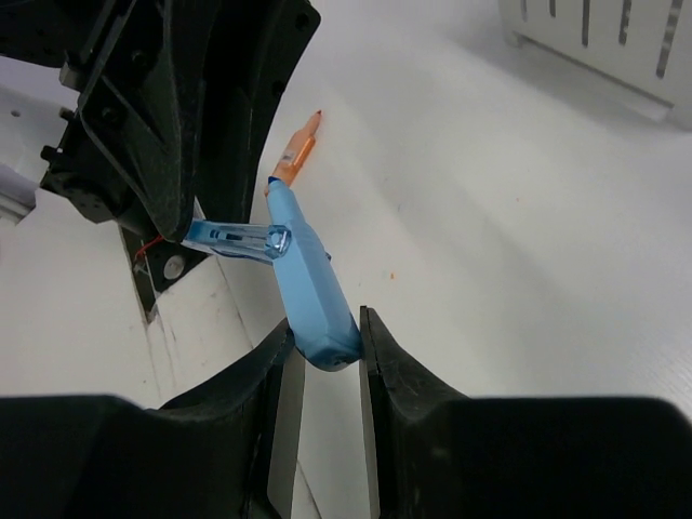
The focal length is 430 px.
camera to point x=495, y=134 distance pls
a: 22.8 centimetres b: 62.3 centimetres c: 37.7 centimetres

c: 37.7 centimetres

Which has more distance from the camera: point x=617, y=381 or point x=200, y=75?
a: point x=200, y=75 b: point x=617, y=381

b: point x=617, y=381

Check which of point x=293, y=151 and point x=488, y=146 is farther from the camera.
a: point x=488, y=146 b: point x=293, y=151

b: point x=293, y=151

